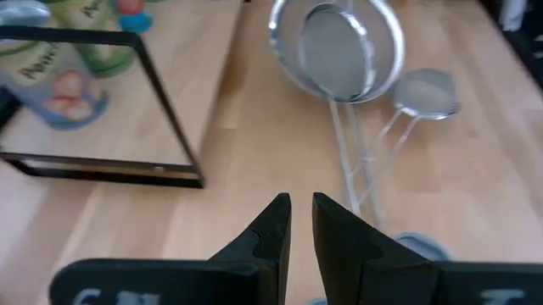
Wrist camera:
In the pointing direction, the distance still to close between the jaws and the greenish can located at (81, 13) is 20.5 cm.
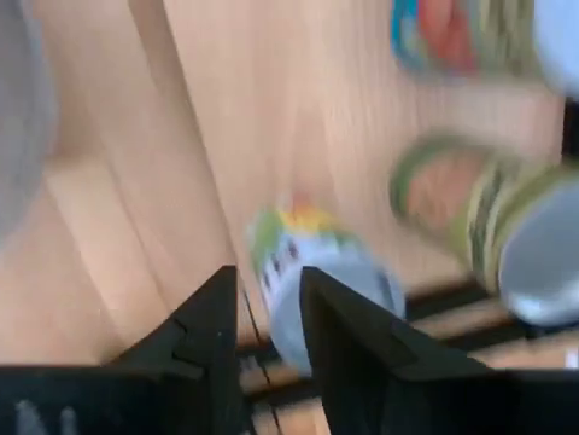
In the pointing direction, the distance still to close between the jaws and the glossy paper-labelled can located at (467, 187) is 8.1 cm.
